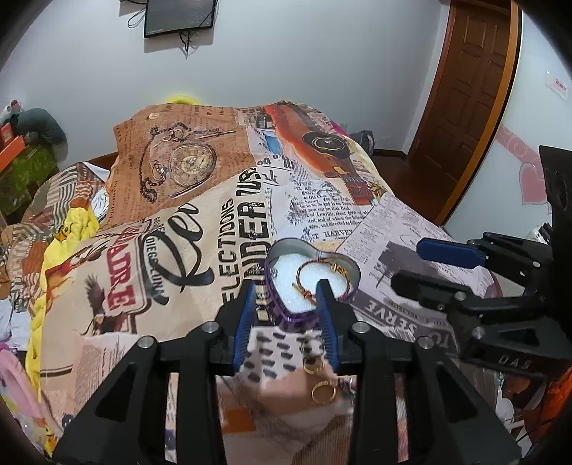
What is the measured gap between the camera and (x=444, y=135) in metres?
1.445

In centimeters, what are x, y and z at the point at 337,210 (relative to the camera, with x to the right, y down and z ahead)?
(8.0, -3.2, 34.2)

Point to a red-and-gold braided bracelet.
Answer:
(323, 267)

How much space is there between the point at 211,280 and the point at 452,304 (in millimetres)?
227

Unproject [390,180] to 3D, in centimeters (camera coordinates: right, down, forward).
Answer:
(88.1, -42.8, 169.2)

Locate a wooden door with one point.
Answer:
[471,89]

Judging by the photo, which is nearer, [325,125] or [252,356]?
[252,356]

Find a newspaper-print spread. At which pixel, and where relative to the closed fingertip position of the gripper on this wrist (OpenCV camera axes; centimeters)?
[186, 229], offset (-14.5, -3.7, 16.6)

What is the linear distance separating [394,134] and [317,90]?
982 mm

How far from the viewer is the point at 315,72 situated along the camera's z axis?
1210 mm

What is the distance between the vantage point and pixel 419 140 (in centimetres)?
174.3

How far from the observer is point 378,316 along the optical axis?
0.684 feet

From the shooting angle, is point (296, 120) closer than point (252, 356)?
No

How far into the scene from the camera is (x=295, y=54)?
107.9 centimetres

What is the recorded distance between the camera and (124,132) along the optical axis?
0.451 m

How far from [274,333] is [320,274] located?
7.9 centimetres

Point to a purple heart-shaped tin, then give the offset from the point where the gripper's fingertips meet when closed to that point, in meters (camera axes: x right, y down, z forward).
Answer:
(282, 312), offset (-0.004, 0.035, 0.048)

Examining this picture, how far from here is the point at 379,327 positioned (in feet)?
0.643

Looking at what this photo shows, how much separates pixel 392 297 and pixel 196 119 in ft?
2.057

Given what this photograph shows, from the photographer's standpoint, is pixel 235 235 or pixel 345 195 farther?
pixel 345 195

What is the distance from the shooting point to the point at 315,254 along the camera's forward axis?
244mm
